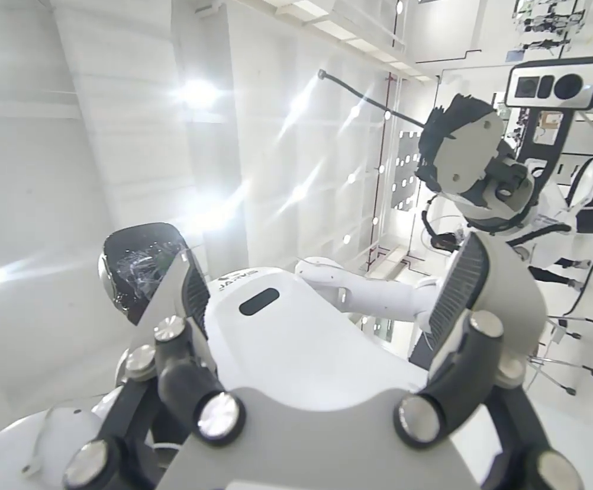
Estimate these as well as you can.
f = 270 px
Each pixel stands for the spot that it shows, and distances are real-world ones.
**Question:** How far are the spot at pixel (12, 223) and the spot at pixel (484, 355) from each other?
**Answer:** Roughly 321.4 cm.

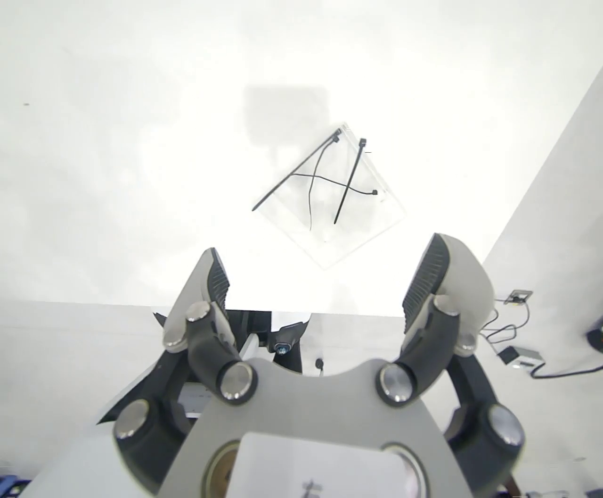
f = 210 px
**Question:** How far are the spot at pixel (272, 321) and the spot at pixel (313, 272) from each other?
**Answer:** Roughly 60.3 cm.

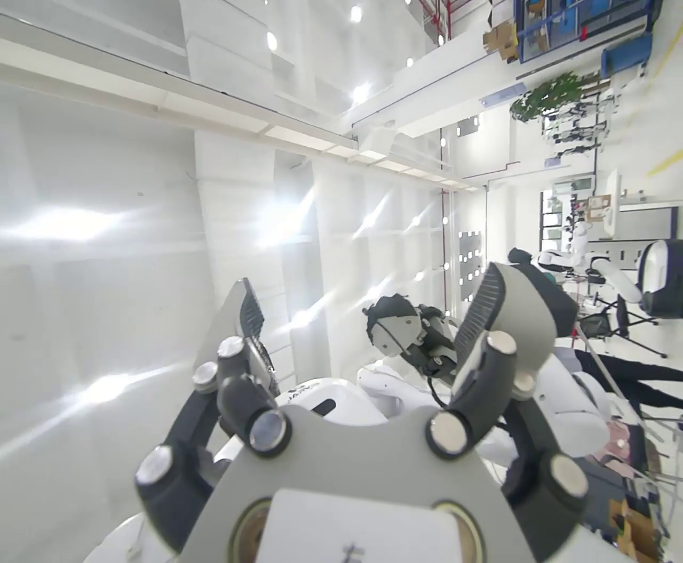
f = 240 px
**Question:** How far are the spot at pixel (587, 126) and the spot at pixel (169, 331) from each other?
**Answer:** Roughly 725.2 cm.

